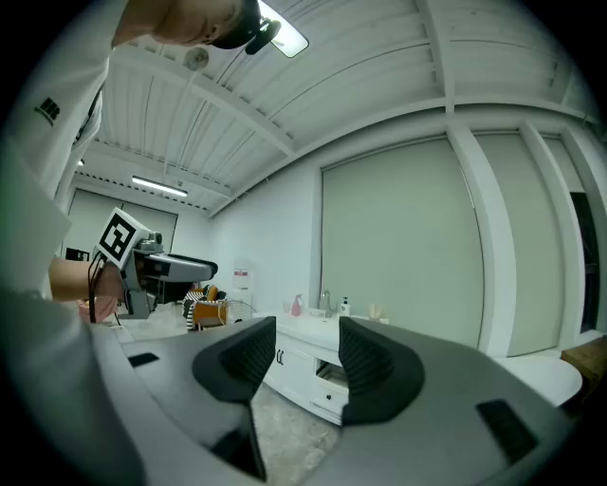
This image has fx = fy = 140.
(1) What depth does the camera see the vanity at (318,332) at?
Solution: 875 millimeters.
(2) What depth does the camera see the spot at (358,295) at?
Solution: 1313 millimeters.
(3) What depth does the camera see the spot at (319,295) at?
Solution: 1590 millimeters.
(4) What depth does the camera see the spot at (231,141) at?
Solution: 1744 millimeters.
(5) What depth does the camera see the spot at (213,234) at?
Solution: 3840 millimeters.
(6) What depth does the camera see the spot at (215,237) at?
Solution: 3678 millimeters.
